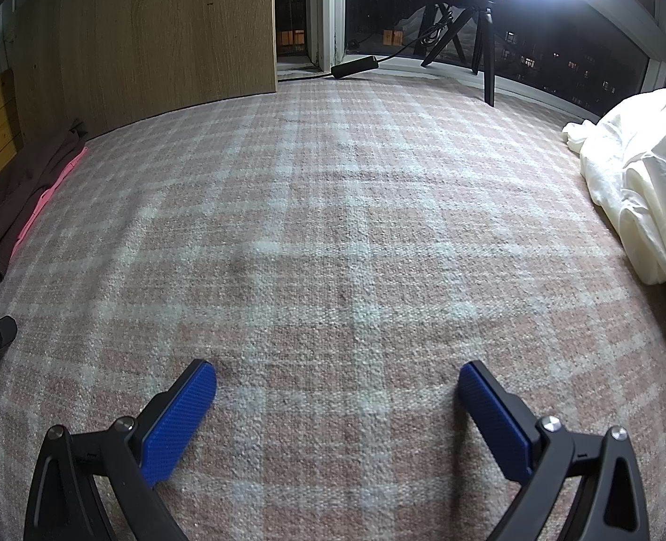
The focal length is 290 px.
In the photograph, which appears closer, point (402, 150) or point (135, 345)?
point (135, 345)

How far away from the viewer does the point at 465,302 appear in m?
0.12

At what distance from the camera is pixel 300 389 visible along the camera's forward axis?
0.328ft

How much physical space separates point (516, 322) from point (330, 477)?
102mm

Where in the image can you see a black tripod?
(489, 51)

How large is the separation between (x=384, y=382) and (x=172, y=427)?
0.07 meters

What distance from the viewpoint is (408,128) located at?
234 millimetres

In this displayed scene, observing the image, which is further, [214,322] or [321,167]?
[321,167]

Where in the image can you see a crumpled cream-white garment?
(646,186)

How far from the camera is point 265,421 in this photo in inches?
3.63

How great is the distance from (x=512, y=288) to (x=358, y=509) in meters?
0.12

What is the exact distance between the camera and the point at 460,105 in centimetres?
29.0

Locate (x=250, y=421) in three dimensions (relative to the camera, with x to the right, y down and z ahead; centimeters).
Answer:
(-3.0, 5.4, 9.2)

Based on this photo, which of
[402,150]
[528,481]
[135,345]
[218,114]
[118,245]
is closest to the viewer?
[528,481]

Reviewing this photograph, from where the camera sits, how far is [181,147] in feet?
0.75

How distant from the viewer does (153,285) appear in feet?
0.43

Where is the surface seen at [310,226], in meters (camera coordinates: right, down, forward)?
(-0.012, -0.023, 0.153)

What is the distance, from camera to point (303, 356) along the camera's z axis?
0.11m

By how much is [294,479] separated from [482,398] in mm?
68
